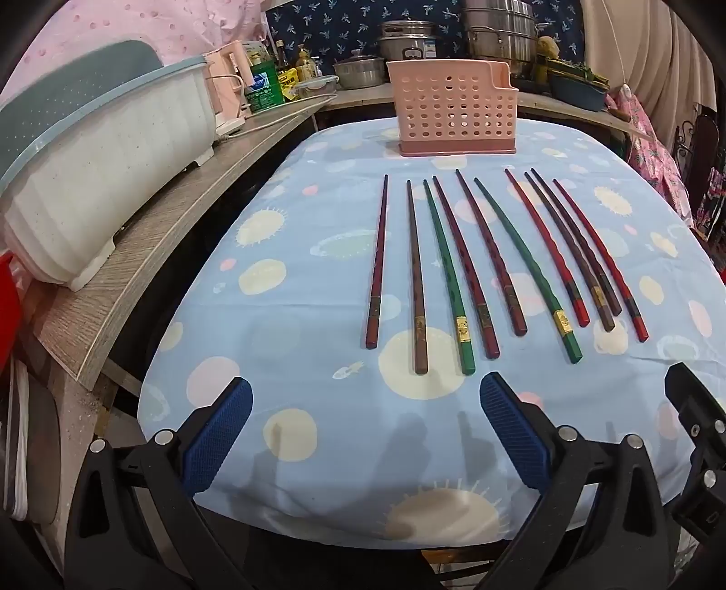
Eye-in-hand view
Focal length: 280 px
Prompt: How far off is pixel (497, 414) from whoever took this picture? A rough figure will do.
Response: Roughly 9 centimetres.

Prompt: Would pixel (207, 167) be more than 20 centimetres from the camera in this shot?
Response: yes

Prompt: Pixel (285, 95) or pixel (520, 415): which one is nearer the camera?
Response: Pixel (520, 415), I think.

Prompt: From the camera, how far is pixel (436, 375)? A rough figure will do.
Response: About 16 centimetres.

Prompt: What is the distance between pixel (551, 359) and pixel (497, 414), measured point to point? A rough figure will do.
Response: Roughly 9 centimetres.

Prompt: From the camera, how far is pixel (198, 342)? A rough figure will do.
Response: I'd estimate 21 centimetres.

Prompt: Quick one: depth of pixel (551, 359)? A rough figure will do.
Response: Its depth is about 15 centimetres.

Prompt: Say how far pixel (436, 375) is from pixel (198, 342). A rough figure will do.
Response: Just about 19 centimetres.

